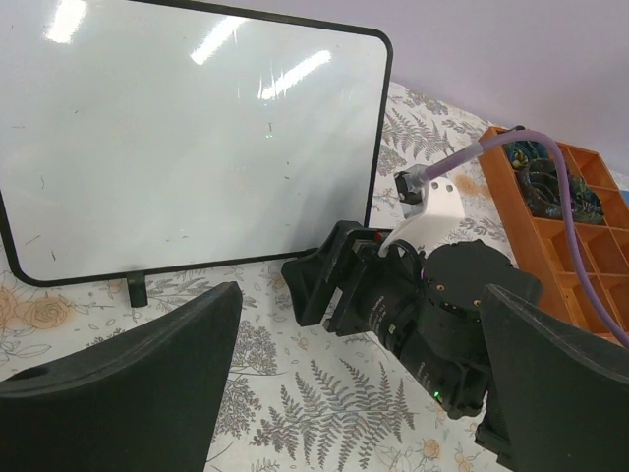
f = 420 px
| the whiteboard at [177, 130] depth along approach from fingertips | 185 mm |
| lateral gap from the jaws to the whiteboard at [177, 130] | left: 142 mm |
